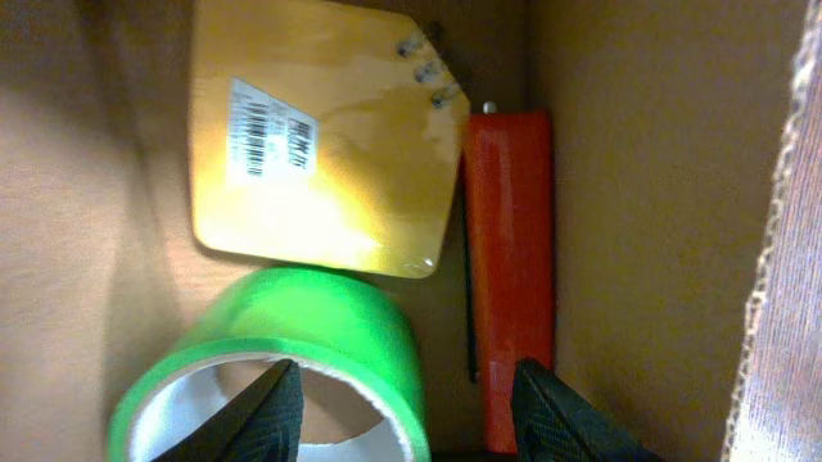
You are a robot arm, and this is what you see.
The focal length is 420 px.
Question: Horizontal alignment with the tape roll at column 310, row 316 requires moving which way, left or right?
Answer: left

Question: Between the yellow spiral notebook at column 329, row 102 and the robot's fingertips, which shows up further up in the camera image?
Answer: the yellow spiral notebook at column 329, row 102

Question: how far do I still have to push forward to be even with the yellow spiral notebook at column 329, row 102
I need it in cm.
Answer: 5.2

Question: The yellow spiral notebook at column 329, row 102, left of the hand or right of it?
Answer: left

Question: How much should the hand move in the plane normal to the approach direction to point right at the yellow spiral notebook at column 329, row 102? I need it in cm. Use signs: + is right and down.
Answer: (-2.3, -5.3)

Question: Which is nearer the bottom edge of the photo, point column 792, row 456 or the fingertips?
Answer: point column 792, row 456

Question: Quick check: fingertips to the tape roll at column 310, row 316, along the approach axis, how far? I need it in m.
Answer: 0.025

